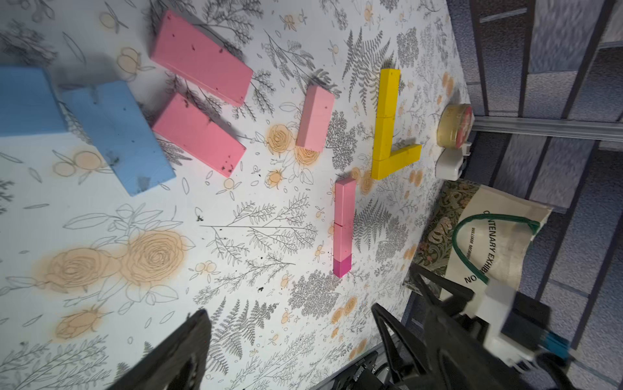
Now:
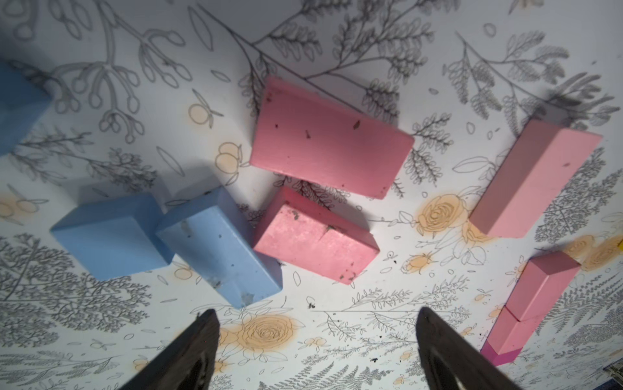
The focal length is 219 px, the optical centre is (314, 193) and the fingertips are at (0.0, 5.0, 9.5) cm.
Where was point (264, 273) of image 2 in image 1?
[161, 155]
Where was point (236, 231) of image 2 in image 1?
[138, 108]
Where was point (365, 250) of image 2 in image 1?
[237, 145]
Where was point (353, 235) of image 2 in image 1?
[227, 132]
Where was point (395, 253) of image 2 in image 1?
[258, 168]
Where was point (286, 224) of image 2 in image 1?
[179, 109]
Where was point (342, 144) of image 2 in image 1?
[214, 60]
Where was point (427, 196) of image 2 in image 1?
[269, 123]
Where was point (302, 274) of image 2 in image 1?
[190, 181]
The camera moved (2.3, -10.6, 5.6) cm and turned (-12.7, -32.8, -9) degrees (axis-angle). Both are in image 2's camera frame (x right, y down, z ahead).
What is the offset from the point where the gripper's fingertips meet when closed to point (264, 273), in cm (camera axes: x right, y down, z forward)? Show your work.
In image 1: (161, 155)
Lens distortion: small
Corrected for the turn = (161, 155) rotated by (12.7, 32.8, 9) degrees = (311, 101)
Disparity in y = 101 - 273 = -172 px
Pixels from centre = 101 - 193 = -92 px
Depth = (focal length * move down - pixels from centre * move ahead) / disparity = (219 * (-10.6) - (-92) * 5.6) / (-172) = (-2321.4 - (-515.2)) / (-172) = -1806.2 / (-172) = 10.5 cm
Right of the camera: about -2.4 cm
Down from the camera: about 3.6 cm
Offset = (right, down, depth) - fingertips = (-2.4, 3.6, 10.5) - (0.0, 5.0, 9.5) = (-2.4, -1.4, 1.0) cm
Between the fingers? no
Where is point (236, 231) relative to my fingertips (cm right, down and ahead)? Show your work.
In image 1: (138, 108)
Lens distortion: small
Corrected for the turn = (138, 108) rotated by (12.7, 32.8, 9) degrees = (298, 57)
Disparity in y = 57 - 231 = -174 px
Pixels from centre = 57 - 193 = -136 px
Depth = (focal length * move down - pixels from centre * move ahead) / disparity = (219 * (-10.6) - (-136) * 5.6) / (-174) = (-2321.4 - (-761.6)) / (-174) = -1559.8 / (-174) = 9.0 cm
Right of the camera: about -3.2 cm
Down from the camera: about 1.4 cm
Offset = (right, down, depth) - fingertips = (-3.2, 1.4, 9.0) - (0.0, 5.0, 9.5) = (-3.2, -3.6, -0.5) cm
Between the fingers? no
